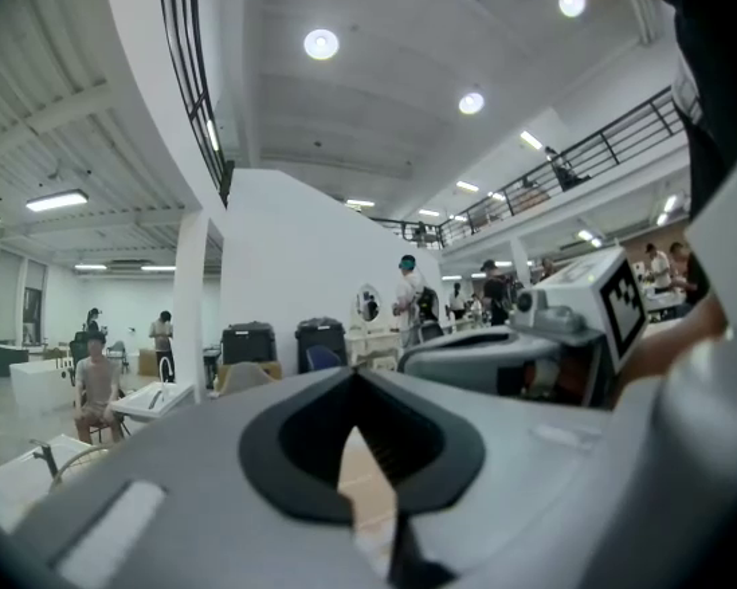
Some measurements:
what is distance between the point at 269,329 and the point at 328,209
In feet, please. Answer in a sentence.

The distance is about 7.5 ft.

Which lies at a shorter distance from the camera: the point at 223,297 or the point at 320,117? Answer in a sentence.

That would be the point at 223,297.

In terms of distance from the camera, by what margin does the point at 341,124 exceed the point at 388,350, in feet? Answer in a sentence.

Depth difference is 4.1 ft.

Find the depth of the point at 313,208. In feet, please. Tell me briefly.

Close to 10.4 ft.

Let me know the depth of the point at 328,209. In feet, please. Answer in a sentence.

Its depth is about 10.8 ft.

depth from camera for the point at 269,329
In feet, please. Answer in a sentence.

The depth is 6.9 ft.

